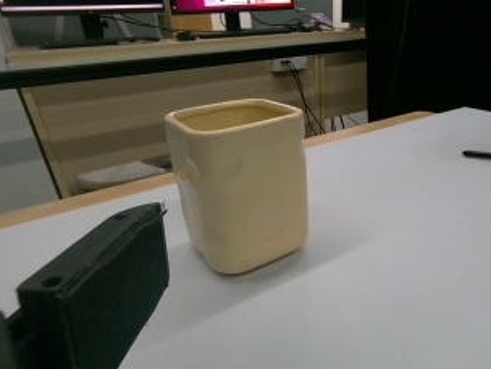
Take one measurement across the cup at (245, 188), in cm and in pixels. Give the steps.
Physical size ≈ 13.3 cm
Edge pixels: (230, 101), (259, 266)
Size in pixels = √((259 − 230)² + (266 − 101)²) = 168 px
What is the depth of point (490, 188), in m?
0.36
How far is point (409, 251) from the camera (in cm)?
27.3
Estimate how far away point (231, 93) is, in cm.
151.4
